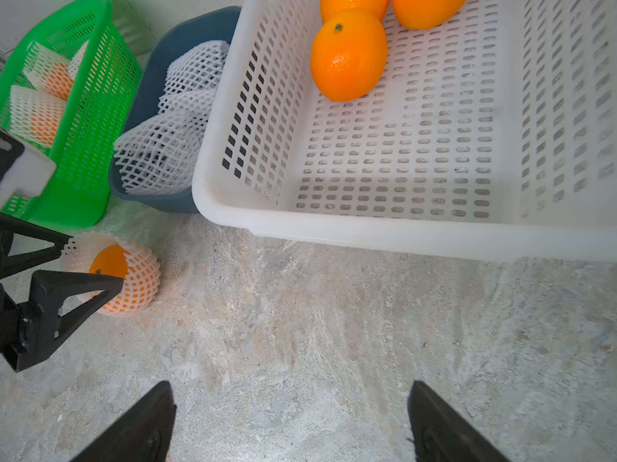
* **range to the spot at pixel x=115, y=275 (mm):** 266
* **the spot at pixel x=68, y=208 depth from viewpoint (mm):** 337
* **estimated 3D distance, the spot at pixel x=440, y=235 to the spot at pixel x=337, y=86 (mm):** 197
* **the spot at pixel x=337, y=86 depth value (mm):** 275
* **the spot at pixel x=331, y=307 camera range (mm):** 245
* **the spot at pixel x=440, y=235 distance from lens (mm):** 140
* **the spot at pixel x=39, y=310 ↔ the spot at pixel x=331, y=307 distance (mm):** 241
